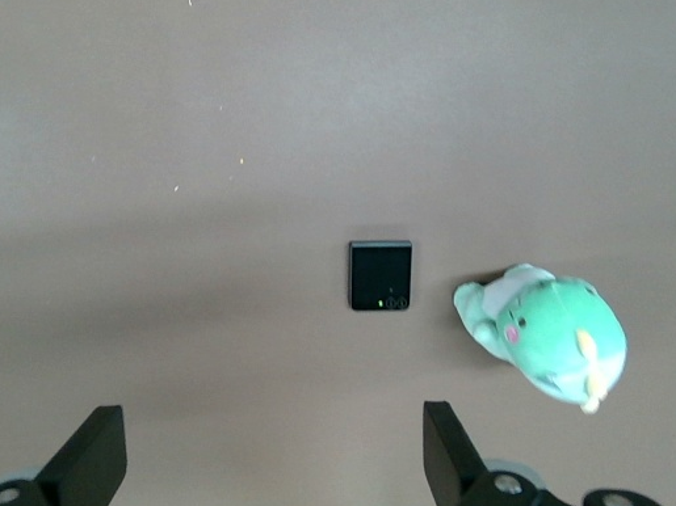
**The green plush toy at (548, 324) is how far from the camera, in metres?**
roughly 0.443 metres

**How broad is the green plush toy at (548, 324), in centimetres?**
roughly 9.8 centimetres

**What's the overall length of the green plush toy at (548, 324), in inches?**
roughly 6.1 inches

